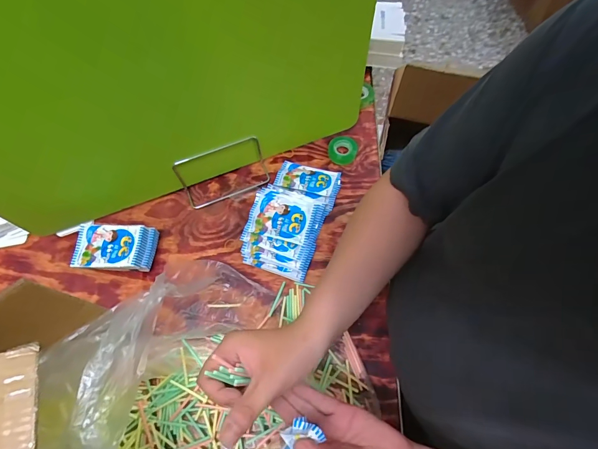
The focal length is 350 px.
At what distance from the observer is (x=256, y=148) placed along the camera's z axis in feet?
1.989

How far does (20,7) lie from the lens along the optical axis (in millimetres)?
377

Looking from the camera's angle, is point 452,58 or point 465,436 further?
point 452,58

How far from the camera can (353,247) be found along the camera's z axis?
40.0cm

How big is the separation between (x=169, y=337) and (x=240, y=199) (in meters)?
0.253

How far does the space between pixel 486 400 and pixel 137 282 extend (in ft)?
1.649

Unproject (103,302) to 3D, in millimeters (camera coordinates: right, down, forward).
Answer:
(-310, 124, 555)

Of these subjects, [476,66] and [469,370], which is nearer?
[469,370]

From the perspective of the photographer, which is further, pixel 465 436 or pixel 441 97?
pixel 441 97

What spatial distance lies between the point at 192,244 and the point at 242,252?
91 mm

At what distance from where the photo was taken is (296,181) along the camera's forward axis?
58.7 cm

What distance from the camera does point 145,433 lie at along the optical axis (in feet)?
1.537

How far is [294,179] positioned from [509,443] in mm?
433

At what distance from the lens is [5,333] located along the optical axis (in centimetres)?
34.2

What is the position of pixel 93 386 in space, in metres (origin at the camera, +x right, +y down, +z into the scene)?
(-0.194, 0.152, 0.331)

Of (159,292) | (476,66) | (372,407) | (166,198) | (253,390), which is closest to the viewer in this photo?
(253,390)

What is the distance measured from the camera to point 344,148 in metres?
0.648

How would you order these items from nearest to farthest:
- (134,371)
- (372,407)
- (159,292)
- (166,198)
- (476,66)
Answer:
(134,371) → (159,292) → (372,407) → (166,198) → (476,66)

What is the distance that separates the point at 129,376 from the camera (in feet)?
1.119

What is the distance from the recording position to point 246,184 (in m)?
0.633

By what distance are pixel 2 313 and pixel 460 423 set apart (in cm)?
46.0

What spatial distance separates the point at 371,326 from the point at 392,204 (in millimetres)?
222

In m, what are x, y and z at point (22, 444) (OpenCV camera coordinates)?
(-0.218, 0.173, 0.276)
